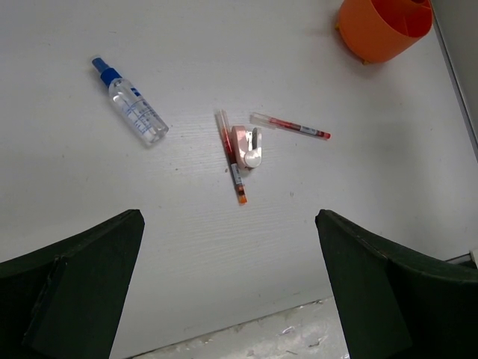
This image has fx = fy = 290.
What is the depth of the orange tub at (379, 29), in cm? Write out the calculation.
Physical span: about 14.6 cm
Edges: (340, 31), (428, 31)
Apparent span = 428 - 340 = 88 px
Depth = focal length * physical span / apparent span = 290 * 14.6 / 88 = 48.1 cm
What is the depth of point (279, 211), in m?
0.432
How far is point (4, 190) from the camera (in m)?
0.322
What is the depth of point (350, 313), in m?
0.108
